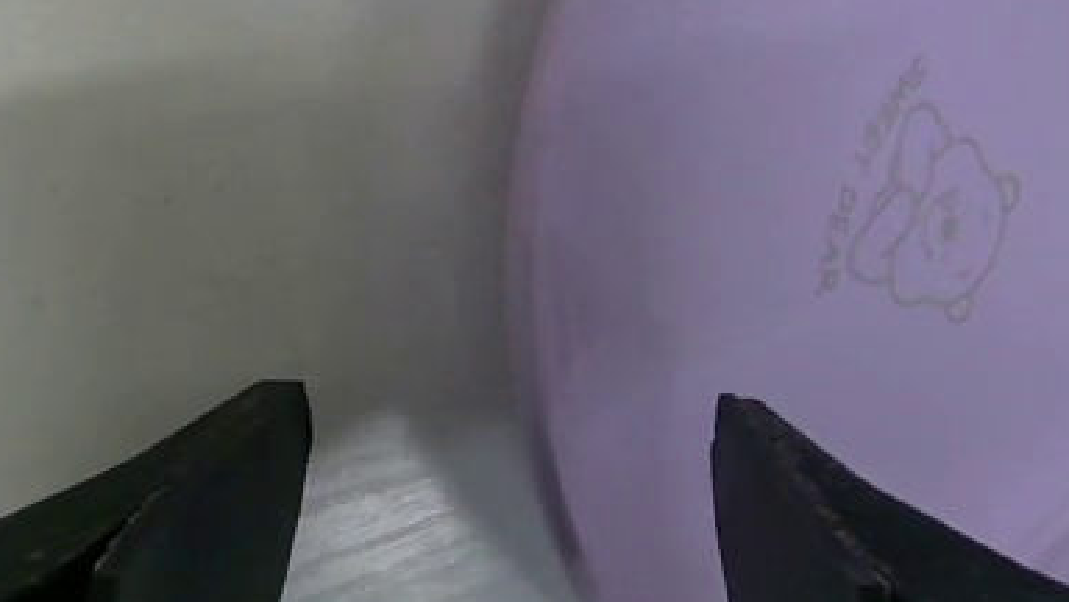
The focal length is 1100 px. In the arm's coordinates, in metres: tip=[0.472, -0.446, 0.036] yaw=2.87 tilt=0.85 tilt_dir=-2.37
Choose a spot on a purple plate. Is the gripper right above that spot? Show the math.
Purple plate: pixel (947, 135)
Spot straight below the gripper: (451, 388)
Gap right in the image ≈ 0.099 m
Gap up in the image ≈ 0.036 m
Image right, in the arm's axes = (cos(yaw), sin(yaw)) = (cos(2.87), sin(2.87)) = (-0.963, 0.268)
Image up, in the arm's axes = (-sin(yaw), cos(yaw)) = (-0.268, -0.963)
Move = gap right × image right + gap up × image up = 0.099 × (-0.963, 0.268) + 0.036 × (-0.268, -0.963) = (-0.105, -0.008) m
Target = tip + move = (0.472, -0.446) + (-0.105, -0.008) = (0.367, -0.454) m
Length of the move = √((-0.105)² + (-0.008)²) = 0.105 m
Lined up (within 0.02 m)? 0.105 ≥ 0.02, so no
